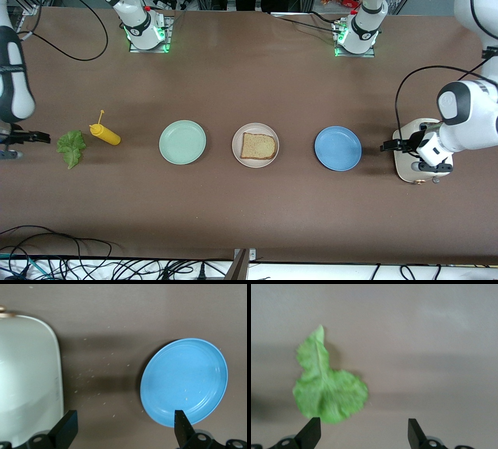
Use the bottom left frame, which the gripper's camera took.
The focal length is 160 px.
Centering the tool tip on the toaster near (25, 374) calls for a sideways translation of 0.10m to the left.
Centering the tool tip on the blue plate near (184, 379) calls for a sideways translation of 0.12m to the right.
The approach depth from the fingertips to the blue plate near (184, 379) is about 0.20m.
